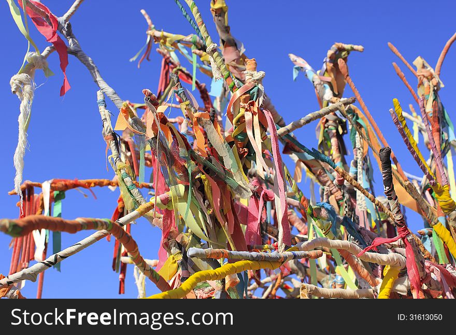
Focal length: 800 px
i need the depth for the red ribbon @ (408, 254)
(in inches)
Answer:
roughly 90.5 inches
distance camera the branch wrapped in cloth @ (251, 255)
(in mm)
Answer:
roughly 2080 millimetres
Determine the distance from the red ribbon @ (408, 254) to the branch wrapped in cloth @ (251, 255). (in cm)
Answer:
roughly 50.4 centimetres
